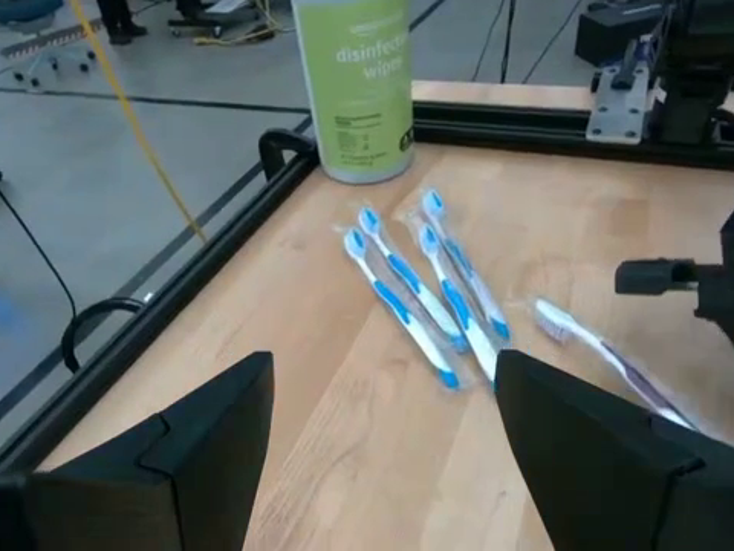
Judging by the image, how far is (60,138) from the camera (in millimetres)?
2887

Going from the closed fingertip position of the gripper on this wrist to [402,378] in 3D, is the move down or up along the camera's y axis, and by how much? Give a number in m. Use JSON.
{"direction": "down", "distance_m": 0.051}

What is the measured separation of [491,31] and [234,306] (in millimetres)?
3253

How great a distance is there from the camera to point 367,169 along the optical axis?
52.2 cm

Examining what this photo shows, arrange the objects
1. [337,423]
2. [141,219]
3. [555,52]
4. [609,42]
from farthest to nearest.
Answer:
[555,52] > [609,42] > [141,219] > [337,423]

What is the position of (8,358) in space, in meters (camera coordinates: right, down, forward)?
(-1.196, 0.278, 1.562)

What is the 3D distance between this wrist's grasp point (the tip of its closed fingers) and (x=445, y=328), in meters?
0.263

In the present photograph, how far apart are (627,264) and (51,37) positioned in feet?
16.467

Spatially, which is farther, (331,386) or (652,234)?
(652,234)

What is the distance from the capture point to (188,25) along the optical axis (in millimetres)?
4174

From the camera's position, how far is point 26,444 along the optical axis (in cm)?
31.4

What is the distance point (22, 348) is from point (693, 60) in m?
1.898

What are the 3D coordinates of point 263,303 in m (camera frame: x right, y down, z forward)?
(-0.088, 0.024, 0.415)

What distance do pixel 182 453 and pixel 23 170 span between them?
10.634 feet

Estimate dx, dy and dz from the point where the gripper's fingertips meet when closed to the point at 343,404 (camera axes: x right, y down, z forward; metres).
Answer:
(-0.020, 0.067, 0.224)

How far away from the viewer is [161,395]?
0.353 m

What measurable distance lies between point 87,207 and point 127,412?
2255mm

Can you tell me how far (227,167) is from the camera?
7.781ft

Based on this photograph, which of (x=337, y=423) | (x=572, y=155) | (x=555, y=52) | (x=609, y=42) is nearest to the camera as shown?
(x=337, y=423)

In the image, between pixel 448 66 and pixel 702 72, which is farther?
pixel 448 66

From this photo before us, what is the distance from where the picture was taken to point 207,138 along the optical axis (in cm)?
262.8

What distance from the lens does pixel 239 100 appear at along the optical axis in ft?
9.728

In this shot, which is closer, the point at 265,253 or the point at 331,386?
the point at 331,386

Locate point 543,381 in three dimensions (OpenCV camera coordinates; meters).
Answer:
(0.031, 0.019, 0.088)

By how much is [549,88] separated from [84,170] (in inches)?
101.00

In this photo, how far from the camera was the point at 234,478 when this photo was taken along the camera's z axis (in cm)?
7.7

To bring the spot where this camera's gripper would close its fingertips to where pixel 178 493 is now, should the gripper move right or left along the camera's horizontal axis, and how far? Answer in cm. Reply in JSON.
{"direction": "left", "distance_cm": 2.5}
